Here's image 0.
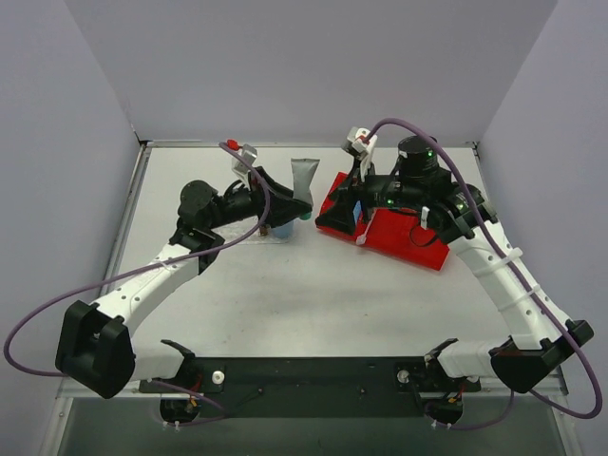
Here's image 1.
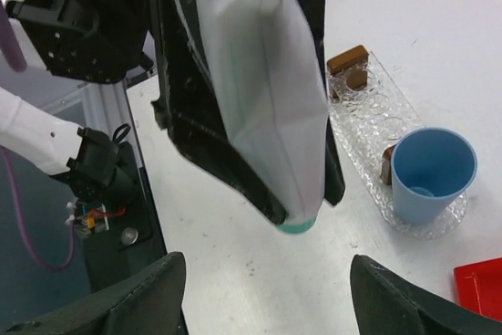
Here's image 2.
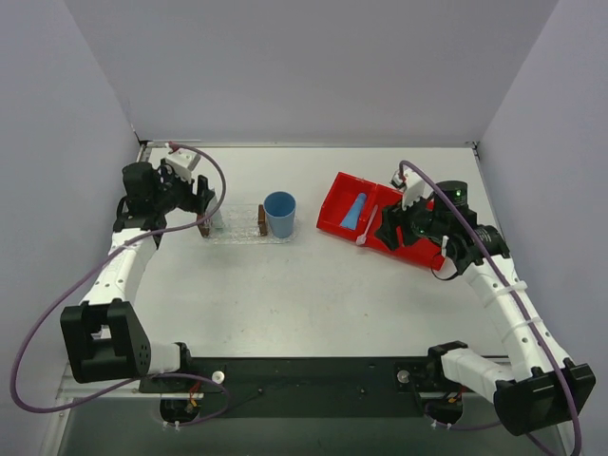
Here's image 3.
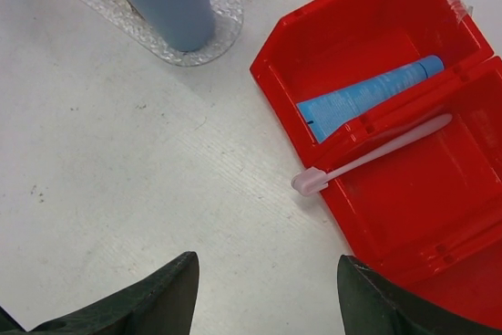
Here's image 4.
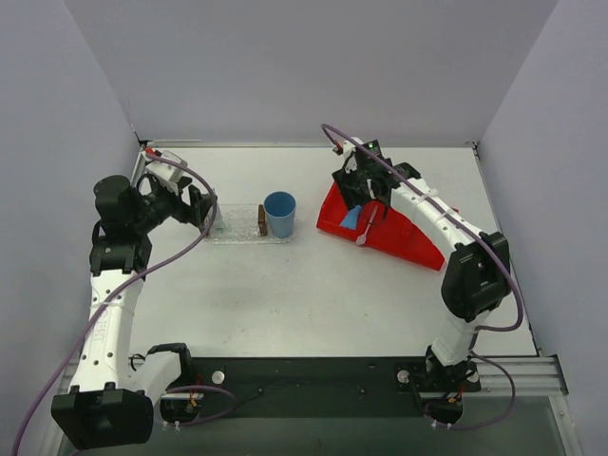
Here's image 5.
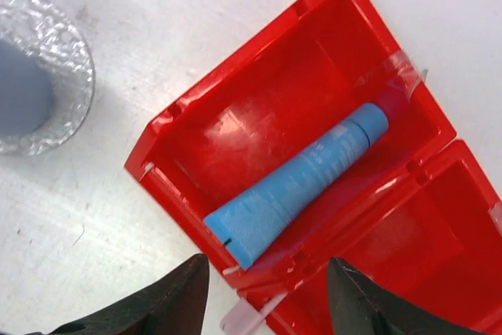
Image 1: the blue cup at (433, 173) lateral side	Right
